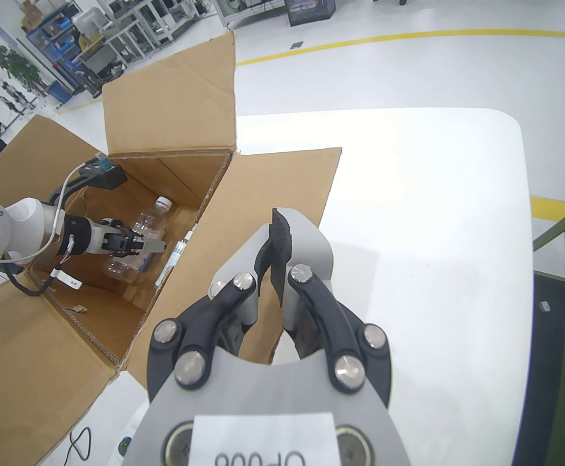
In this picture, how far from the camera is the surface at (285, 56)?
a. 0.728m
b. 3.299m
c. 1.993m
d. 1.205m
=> c
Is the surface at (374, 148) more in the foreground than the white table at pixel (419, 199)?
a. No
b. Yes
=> a
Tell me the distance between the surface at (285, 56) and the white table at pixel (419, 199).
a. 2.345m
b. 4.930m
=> a
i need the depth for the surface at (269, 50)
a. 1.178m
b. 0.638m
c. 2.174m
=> c
